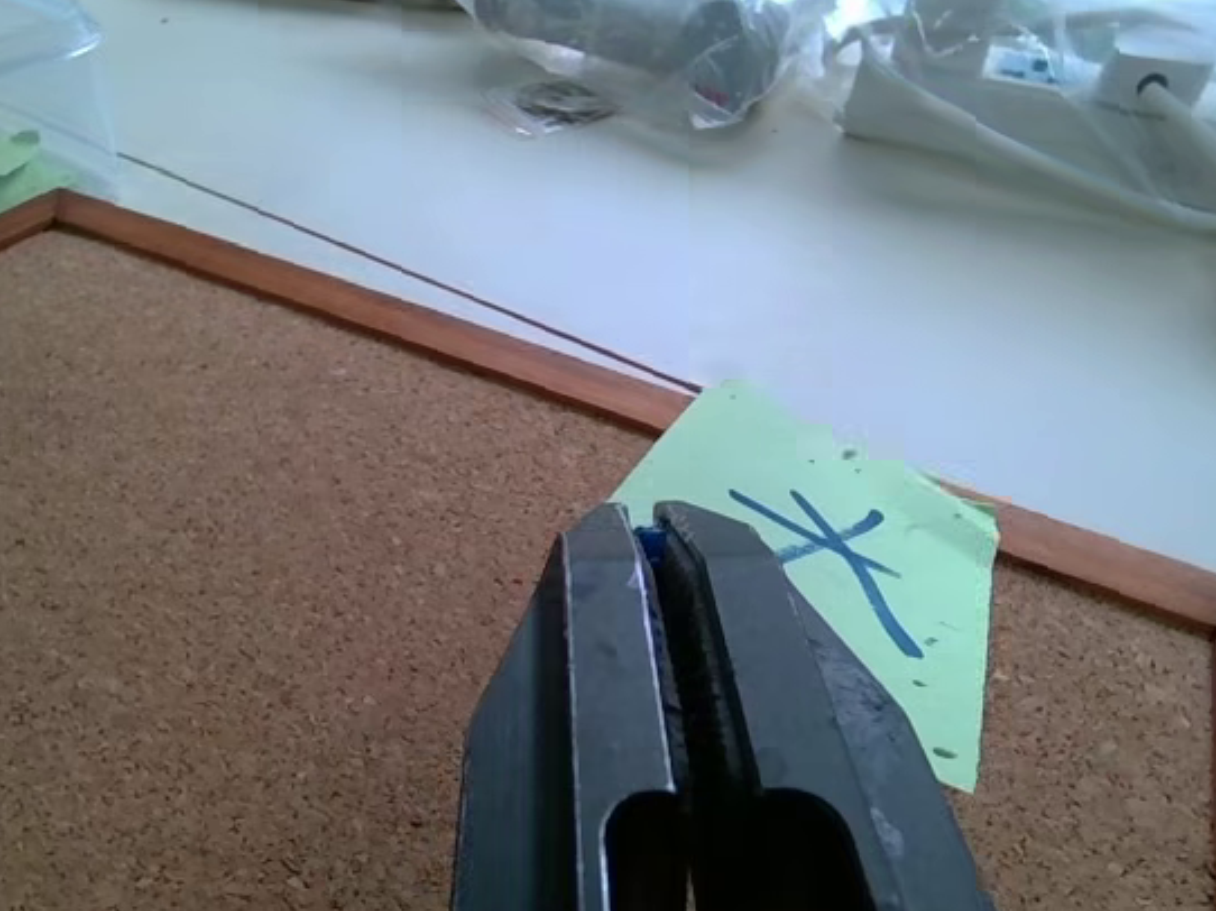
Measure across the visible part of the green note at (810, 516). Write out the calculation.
Physical size ≈ 9.4 cm
Opposite edges: (685, 411), (987, 666)
Apparent size = √((987 - 685)² + (666 - 411)²) = 395 px
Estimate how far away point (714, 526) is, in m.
0.086
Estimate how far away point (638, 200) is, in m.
0.325
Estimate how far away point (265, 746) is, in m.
0.162
